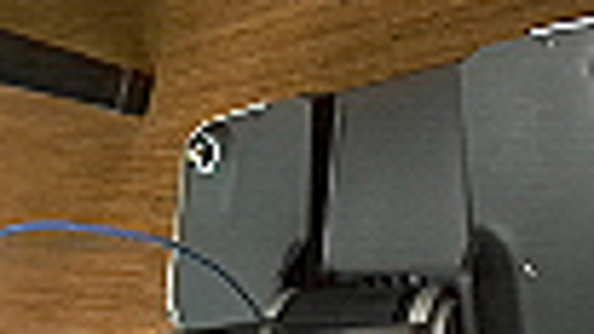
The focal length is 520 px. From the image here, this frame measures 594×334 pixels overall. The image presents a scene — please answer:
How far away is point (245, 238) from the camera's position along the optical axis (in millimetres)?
661

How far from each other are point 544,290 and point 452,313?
85mm

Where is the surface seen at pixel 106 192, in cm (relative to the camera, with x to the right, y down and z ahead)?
(-36.5, 4.8, 105.6)

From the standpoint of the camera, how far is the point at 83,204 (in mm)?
1091

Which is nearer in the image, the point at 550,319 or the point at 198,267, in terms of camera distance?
the point at 550,319

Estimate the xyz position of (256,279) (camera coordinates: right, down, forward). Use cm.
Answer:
(-4.6, 13.2, 63.3)

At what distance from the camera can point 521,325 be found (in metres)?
0.432

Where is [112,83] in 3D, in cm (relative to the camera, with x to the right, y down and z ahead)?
(-36.0, -16.6, 105.8)

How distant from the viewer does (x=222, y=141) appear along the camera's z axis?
721 millimetres

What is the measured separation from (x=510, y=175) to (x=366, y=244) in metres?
0.187

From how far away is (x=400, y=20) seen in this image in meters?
0.726

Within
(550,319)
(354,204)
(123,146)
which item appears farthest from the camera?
(123,146)

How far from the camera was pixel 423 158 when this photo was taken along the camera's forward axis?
571 mm

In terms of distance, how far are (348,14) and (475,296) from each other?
0.497 metres

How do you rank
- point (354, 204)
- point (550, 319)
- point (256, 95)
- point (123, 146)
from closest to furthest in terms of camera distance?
point (550, 319) → point (354, 204) → point (256, 95) → point (123, 146)

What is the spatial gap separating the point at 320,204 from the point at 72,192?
0.672 metres

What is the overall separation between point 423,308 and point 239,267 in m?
0.298

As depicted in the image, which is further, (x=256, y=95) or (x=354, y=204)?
(x=256, y=95)

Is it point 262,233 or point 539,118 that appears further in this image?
point 262,233

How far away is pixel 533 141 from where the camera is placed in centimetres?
46.0

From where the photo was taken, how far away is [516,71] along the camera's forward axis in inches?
19.05

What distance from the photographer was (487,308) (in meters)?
0.447

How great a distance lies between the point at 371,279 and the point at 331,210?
0.330 feet
